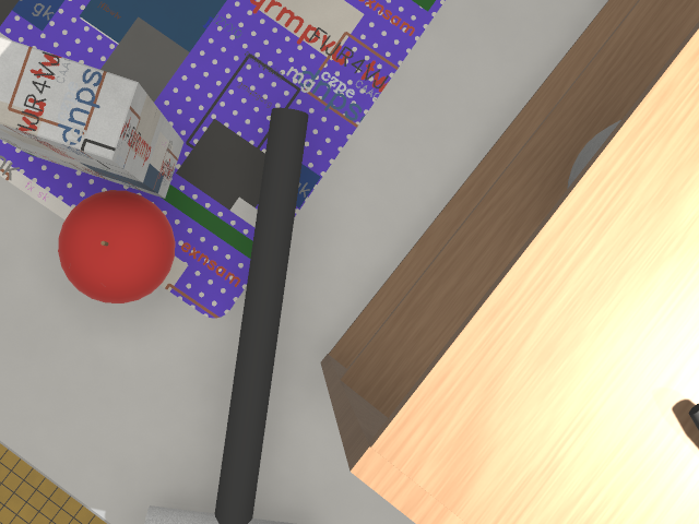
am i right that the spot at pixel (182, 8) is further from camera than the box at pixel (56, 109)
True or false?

True.

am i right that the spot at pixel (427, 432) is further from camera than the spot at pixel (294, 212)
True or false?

False.

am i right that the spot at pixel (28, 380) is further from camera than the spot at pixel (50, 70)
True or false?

True.

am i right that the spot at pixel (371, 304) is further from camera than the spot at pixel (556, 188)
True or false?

True.

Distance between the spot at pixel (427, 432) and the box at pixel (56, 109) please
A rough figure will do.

30 cm.

